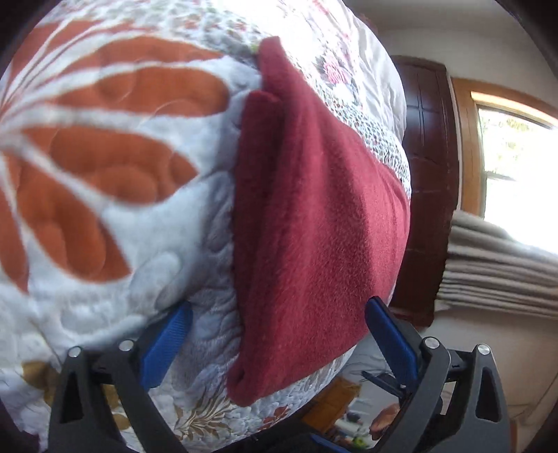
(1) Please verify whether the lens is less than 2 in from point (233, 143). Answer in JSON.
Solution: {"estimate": false}
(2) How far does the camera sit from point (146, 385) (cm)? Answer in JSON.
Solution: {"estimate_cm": 5.4}
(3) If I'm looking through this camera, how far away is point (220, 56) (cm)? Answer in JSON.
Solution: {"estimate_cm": 7.8}
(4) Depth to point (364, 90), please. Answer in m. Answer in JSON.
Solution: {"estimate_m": 0.648}
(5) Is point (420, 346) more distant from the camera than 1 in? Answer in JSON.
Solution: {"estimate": true}
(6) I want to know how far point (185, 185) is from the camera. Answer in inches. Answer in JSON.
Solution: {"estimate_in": 3.1}
